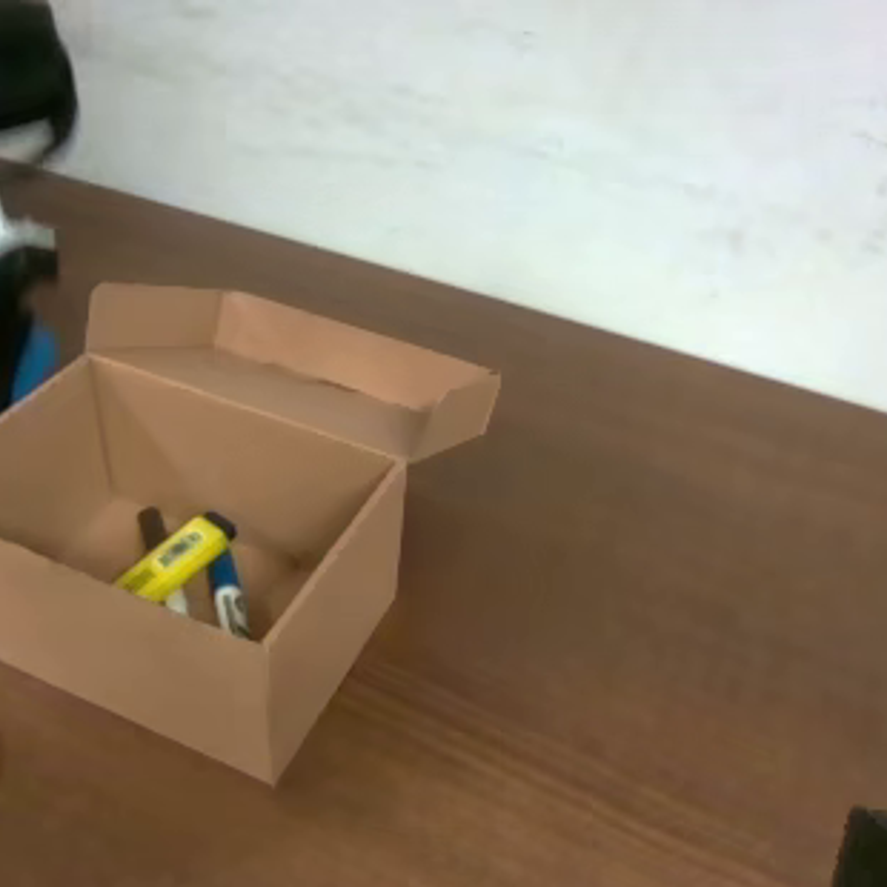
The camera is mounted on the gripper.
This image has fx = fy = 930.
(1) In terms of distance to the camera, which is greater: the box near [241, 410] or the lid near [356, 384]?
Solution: the lid
